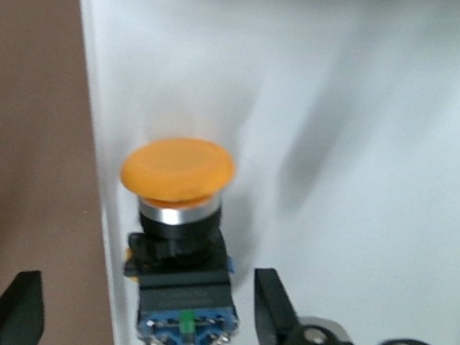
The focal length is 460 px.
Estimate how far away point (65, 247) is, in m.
0.43
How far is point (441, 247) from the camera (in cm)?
21.5
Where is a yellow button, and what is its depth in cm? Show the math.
Location: (171, 171)
Endpoints: (120, 171), (233, 171)
Apparent size = 233 − 120 = 113 px
Real size ≈ 4.1 cm
Distance = focal length × real size ÷ apparent size = 460 × 4.1 ÷ 113 = 16.7 cm
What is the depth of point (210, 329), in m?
0.16
